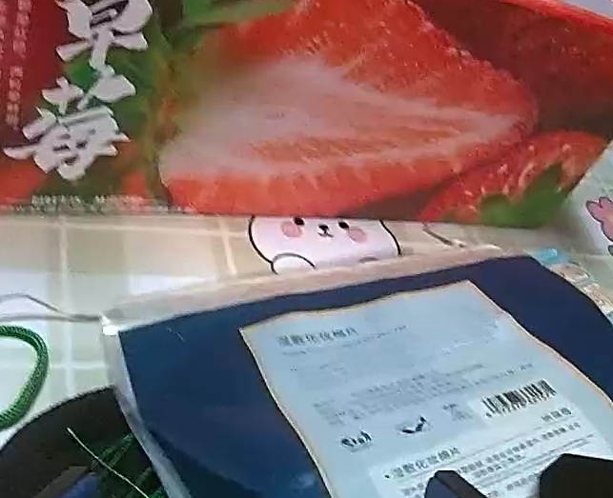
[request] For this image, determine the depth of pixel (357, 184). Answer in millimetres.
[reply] 296 millimetres
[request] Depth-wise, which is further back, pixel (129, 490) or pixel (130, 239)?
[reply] pixel (130, 239)
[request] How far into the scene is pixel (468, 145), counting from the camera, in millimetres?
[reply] 294 millimetres
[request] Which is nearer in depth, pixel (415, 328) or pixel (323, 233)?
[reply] pixel (415, 328)
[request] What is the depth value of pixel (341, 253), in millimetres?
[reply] 304 millimetres
